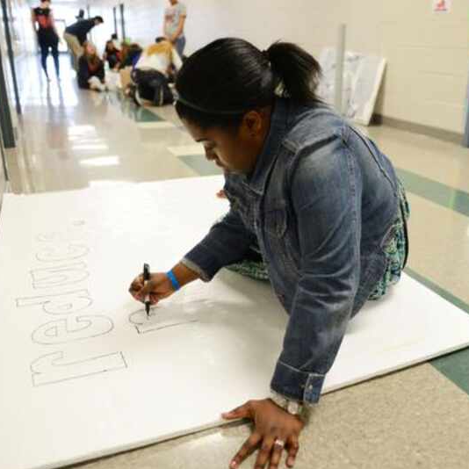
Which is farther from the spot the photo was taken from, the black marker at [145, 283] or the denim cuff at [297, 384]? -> the black marker
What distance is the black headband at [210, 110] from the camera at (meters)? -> 1.311 meters
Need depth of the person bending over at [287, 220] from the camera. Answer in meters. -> 1.449 meters
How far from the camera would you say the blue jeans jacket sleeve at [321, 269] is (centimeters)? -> 136.3 centimeters
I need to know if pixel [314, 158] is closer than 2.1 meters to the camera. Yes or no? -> yes
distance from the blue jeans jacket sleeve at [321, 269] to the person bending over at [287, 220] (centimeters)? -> 14.5 centimeters
